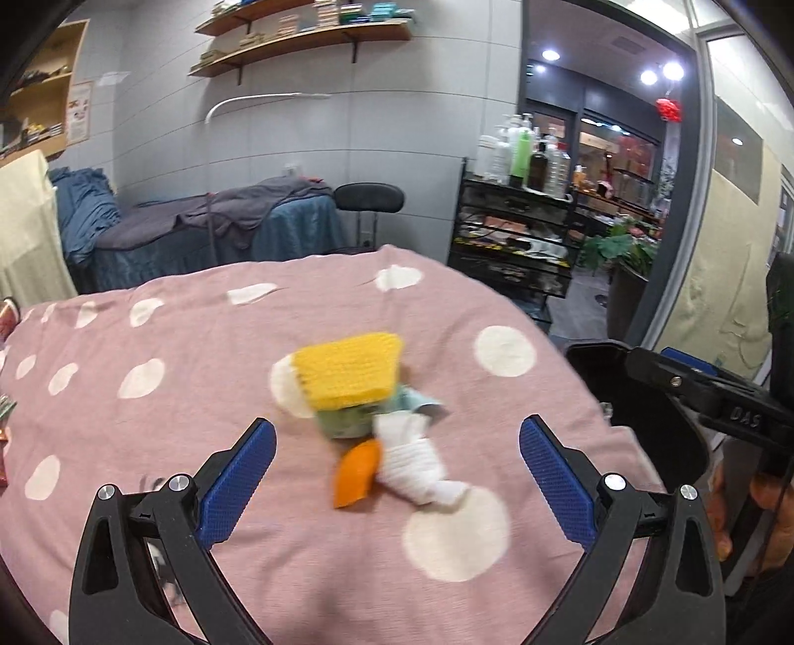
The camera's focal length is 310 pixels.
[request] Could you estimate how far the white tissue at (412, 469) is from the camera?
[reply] 18.4 centimeters
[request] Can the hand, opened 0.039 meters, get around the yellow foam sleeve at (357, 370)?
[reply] no
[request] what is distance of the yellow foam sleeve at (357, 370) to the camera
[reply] 22.7 centimeters
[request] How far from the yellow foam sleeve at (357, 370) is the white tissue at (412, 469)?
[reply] 8.4 centimeters
